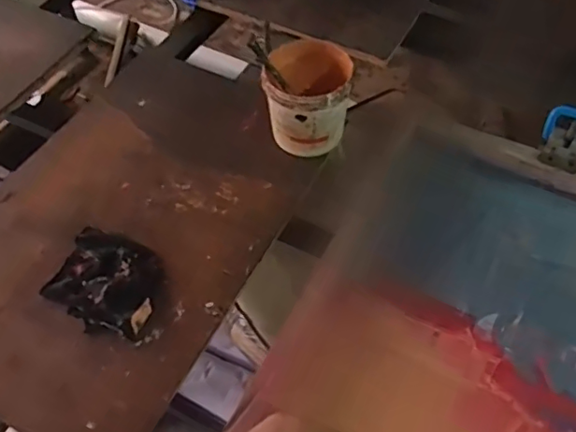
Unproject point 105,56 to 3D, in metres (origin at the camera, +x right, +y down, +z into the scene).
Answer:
(-0.773, -0.675, 2.372)

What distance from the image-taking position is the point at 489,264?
723 mm

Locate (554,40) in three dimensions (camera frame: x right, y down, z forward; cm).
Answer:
(51.8, -34.1, 106.6)

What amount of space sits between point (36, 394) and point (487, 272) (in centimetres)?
56.3

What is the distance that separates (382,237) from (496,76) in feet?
1.942

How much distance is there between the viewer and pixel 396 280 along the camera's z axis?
703 millimetres

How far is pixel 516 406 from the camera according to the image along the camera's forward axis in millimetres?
622

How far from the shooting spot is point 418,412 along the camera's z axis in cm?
62.4

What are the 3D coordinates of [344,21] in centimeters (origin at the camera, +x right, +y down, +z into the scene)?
(11.7, -40.2, 114.7)

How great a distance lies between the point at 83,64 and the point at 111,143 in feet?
5.581

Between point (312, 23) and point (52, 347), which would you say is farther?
point (312, 23)

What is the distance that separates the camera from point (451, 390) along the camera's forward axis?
636 mm

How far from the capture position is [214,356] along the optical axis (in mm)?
1369

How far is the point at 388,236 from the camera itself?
0.738m

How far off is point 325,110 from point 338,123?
0.126 feet

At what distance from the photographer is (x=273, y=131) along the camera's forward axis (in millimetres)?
841

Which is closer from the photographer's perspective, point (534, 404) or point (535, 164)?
point (534, 404)

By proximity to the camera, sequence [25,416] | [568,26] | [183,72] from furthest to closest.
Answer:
[183,72] → [568,26] → [25,416]

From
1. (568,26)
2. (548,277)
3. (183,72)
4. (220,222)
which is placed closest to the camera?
(548,277)

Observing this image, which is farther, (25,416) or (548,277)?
(548,277)

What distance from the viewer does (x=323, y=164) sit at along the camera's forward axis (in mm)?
860

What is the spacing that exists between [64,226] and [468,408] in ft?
1.926

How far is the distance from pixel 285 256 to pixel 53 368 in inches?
27.73
